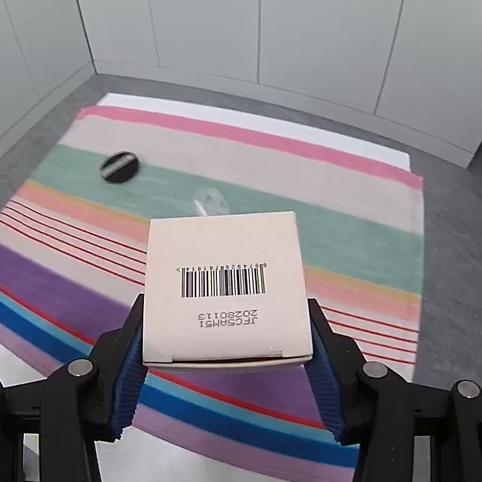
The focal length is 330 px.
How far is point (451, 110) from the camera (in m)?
0.936
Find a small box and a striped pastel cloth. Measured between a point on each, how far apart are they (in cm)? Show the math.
Small box: pixel (226, 284), depth ~ 10.1 cm
Striped pastel cloth: pixel (54, 274), depth ~ 35.6 cm
Gap in the image plane ~ 20.6 cm
Depth gap = 35.6 - 10.1 = 25.5 cm
Straight-line distance = sqrt(gap in the image plane**2 + depth gap**2) = sqrt(20.6**2 + 25.5**2) = 32.8 cm
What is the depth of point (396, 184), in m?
0.421
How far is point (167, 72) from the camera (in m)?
1.393
